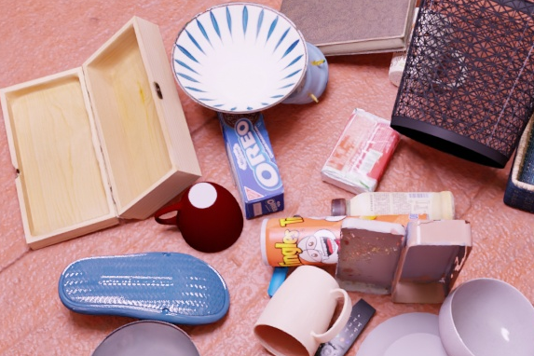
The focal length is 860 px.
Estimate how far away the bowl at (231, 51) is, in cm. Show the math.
Edges: (172, 57), (307, 57)
Real span parallel to the image plane ≈ 18.1 cm
Span in the image = 307 - 172 = 135 px
Distance = focal length · real span / span in the image = 860 · 18.1 / 135 = 115.3 cm
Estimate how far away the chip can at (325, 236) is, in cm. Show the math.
Edges: (260, 226), (406, 225)
Real span parallel to the image plane ≈ 18.5 cm
Span in the image = √((406 - 260)² + (226 - 225)²) = 146 px
Distance = focal length · real span / span in the image = 860 · 18.5 / 146 = 109.0 cm
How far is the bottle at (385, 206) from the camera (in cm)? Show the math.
Edges: (332, 205), (453, 205)
Real span parallel to the image plane ≈ 16.2 cm
Span in the image = 453 - 332 = 121 px
Distance = focal length · real span / span in the image = 860 · 16.2 / 121 = 115.1 cm
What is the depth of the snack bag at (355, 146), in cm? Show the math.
Edges: (377, 116), (342, 189)
Real span parallel to the image plane ≈ 11.2 cm
Span in the image = √((377 - 342)² + (189 - 116)²) = 81 px
Distance = focal length · real span / span in the image = 860 · 11.2 / 81 = 118.9 cm
